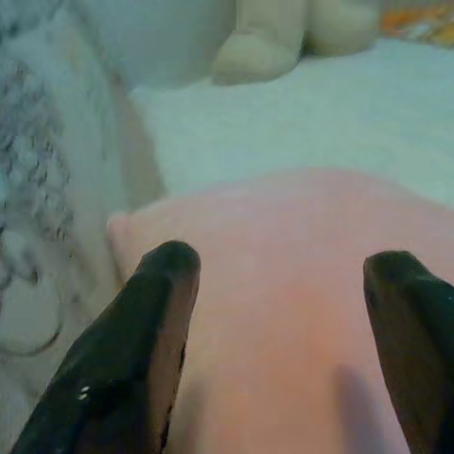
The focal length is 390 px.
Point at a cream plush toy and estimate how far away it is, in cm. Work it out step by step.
Pixel: (273, 28)
Opposite edges: (226, 42), (373, 42)
Size in the image = 373 - 226 = 147 px
Physical size ≈ 38.4 cm
Distance from the camera = focal length × physical size / size in the image = 390 × 38.4 / 147 = 101.9 cm
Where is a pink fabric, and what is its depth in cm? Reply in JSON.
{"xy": [303, 387], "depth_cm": 14.0}
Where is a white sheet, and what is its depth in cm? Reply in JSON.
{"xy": [452, 125], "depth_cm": 59.7}
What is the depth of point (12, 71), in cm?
22.9
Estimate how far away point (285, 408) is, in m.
0.135
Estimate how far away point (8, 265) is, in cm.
13.1
